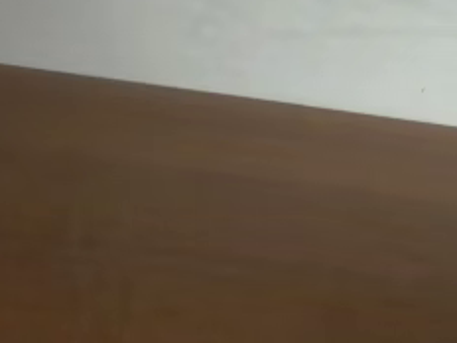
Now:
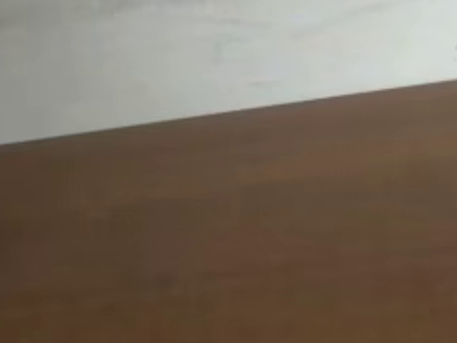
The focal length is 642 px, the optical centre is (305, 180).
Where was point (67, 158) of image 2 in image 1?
[14, 90]
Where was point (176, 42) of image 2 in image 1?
[158, 7]
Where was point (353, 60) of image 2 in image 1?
[325, 75]
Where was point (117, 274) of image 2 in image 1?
[43, 223]
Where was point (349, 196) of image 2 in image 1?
[293, 205]
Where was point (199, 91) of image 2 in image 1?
[167, 62]
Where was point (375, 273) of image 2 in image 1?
[303, 286]
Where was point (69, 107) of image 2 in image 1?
[30, 39]
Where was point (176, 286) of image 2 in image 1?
[102, 250]
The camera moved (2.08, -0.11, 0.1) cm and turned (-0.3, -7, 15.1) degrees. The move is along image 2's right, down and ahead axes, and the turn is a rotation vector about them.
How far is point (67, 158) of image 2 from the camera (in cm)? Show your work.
In image 1: (14, 90)
Lens distortion: small
With the camera's turn undone = (14, 90) rotated by (0.3, 7, -15.1) degrees = (90, 156)
Parallax in x = 90 - 67 = 23 px
Pixels from centre = 90 - 305 = -215 px
Depth = (focal length × move right - pixels from centre × move ahead) / parallax = (642 × 2.08 - (-215) × 0.1) / 23 = (1335.36 - (-21.5)) / 23 = 1356.86 / 23 = 59.0 cm
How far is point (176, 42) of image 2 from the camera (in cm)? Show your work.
In image 1: (158, 7)
Lens distortion: small
With the camera's turn undone = (158, 7) rotated by (0.3, 7, -15.1) degrees = (199, 41)
Parallax in x = 199 - 176 = 23 px
Pixels from centre = 199 - 305 = -106 px
Depth = (focal length × move right - pixels from centre × move ahead) / parallax = (642 × 2.08 - (-106) × 0.1) / 23 = (1335.36 - (-10.6)) / 23 = 1345.96 / 23 = 58.5 cm
